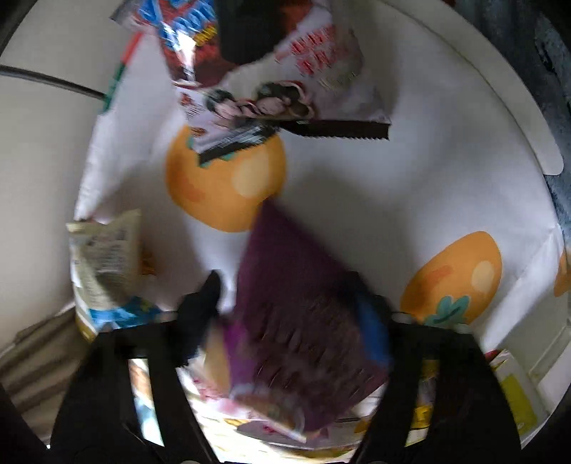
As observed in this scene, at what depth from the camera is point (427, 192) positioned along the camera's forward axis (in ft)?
0.40

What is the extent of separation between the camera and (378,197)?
13.2 cm

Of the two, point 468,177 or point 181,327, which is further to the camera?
point 468,177

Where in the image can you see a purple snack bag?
(300,314)

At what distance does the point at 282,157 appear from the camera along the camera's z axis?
13.9 cm

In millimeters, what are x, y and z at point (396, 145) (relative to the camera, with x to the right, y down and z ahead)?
(71, -47, 122)

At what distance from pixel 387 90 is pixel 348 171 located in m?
0.06

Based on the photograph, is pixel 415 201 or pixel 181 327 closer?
pixel 181 327

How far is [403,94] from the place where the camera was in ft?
0.37

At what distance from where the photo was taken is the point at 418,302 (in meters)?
0.14

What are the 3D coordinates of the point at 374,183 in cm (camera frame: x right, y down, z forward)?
(5.6, -2.3, 13.1)

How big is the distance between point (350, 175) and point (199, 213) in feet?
0.37

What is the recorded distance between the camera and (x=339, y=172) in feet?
0.44

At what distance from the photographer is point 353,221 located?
13.9 cm

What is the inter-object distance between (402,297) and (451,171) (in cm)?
9.8

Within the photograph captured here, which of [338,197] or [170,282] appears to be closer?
[338,197]

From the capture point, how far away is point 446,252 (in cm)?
12.8

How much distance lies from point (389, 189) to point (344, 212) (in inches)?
1.33
